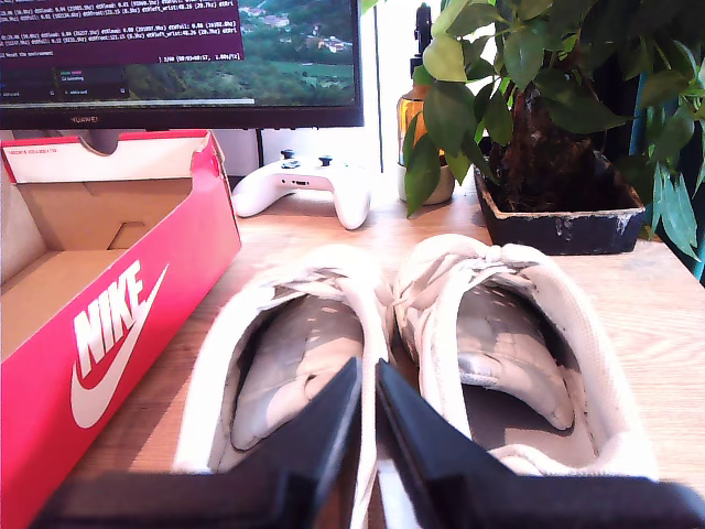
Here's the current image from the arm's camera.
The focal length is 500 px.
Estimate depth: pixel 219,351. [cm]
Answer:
Close to 22.1 centimeters.
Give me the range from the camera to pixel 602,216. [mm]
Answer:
It's 408 millimeters away.
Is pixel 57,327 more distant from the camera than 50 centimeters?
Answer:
No
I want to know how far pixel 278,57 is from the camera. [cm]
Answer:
Roughly 42.1 centimeters from the viewpoint.
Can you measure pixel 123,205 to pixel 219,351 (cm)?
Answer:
Around 29.5 centimeters, point to point.
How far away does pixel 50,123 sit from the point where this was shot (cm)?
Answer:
Roughly 49.9 centimeters.
